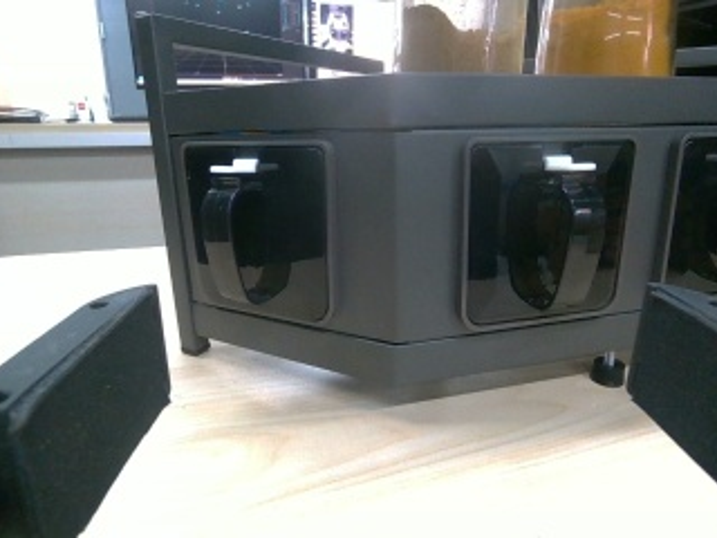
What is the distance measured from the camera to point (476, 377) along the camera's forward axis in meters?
0.252

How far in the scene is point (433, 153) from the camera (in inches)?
7.53

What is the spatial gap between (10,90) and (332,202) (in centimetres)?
384.5

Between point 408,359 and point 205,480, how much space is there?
9.2 centimetres

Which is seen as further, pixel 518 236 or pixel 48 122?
pixel 48 122

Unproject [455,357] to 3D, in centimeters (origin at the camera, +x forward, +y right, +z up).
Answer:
(21.5, 4.3, -3.9)

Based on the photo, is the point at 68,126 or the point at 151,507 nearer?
the point at 151,507

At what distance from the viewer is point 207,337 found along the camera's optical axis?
277 millimetres

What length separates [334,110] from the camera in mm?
194

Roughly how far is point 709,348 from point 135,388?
0.316 feet

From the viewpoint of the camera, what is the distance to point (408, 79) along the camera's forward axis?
181 mm

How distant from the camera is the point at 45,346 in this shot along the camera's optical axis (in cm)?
6.9

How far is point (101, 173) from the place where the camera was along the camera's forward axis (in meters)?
1.413

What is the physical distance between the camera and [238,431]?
8.09 inches

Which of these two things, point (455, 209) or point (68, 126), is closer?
point (455, 209)

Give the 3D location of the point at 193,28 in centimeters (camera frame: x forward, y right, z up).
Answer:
(23.9, -8.2, 11.9)

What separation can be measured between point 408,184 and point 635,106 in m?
0.114
